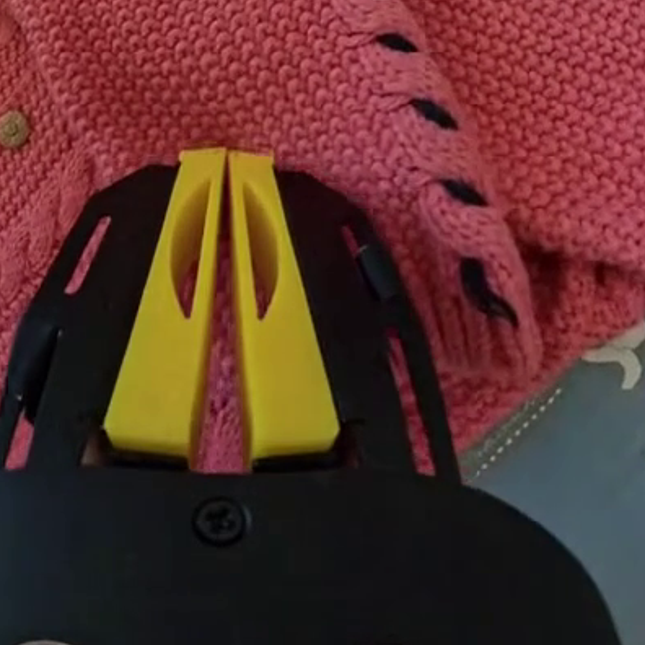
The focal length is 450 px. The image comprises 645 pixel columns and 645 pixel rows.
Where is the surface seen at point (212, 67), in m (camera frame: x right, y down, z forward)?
(-0.038, -0.090, 0.141)

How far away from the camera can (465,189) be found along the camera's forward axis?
0.131 m

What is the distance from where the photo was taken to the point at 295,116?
0.144 meters

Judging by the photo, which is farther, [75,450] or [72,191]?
[72,191]

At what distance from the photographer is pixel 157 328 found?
0.243 ft

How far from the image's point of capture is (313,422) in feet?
0.236

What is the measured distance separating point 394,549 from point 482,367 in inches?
4.22

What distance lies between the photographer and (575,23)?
136 millimetres

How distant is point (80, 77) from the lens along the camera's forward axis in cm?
14.6

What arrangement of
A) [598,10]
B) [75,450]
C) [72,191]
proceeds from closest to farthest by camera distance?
[75,450] < [598,10] < [72,191]

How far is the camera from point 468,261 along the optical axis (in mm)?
137

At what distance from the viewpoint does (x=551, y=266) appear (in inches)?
6.63

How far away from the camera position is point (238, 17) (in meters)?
0.135

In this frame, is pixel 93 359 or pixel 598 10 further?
pixel 598 10

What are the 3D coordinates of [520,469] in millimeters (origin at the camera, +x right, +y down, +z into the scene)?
(87, 68, 196)

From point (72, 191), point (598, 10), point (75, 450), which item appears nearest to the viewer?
point (75, 450)

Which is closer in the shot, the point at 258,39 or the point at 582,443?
the point at 258,39

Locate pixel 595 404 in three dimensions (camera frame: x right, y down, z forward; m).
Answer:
(0.120, 0.043, 0.190)

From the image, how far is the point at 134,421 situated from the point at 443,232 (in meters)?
0.103

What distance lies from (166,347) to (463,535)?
0.170 feet

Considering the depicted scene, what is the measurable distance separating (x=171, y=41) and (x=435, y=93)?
100 millimetres

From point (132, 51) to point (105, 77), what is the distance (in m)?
0.016

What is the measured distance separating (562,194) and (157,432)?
150mm
